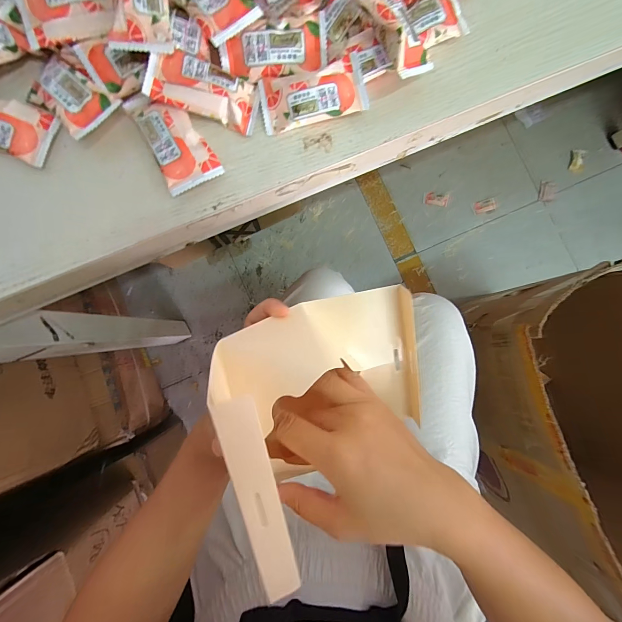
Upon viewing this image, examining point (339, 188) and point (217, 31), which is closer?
point (217, 31)

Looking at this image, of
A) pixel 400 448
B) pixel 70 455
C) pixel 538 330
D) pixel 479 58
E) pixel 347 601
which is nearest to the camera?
pixel 400 448

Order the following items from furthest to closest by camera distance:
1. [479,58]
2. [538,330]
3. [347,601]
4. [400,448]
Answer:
[538,330] → [347,601] → [479,58] → [400,448]

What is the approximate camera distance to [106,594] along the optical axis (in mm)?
231

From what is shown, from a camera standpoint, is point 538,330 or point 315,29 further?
point 538,330

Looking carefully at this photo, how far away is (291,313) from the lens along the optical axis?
0.230m

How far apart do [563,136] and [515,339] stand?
0.949 meters

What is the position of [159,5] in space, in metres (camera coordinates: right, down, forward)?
(-0.098, -0.198, 0.205)

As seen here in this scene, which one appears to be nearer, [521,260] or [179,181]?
[179,181]

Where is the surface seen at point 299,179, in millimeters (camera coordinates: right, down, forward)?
(-9, -98, 235)

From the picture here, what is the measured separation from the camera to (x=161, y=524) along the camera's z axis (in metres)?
0.237

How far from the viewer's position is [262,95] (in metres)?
0.232

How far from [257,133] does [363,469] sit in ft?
0.784

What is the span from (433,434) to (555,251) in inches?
36.64

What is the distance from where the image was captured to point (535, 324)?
459 millimetres

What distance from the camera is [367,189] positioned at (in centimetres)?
99.2

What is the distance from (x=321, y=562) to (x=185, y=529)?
147 millimetres

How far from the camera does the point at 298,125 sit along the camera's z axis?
0.761 feet

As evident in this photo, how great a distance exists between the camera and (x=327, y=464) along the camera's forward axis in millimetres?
184

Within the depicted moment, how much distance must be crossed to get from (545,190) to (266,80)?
43.11 inches

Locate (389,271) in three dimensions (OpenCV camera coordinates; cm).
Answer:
(24.3, -12.3, 98.0)

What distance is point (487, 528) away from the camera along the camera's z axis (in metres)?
0.200

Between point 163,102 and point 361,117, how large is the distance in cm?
14.1
